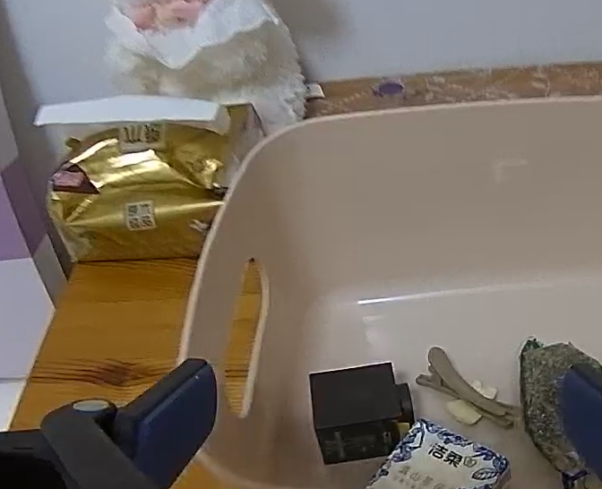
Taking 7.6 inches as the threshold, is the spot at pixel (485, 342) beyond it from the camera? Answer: Yes
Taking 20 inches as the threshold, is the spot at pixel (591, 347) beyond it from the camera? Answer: No
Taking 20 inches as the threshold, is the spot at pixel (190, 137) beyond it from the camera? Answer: No
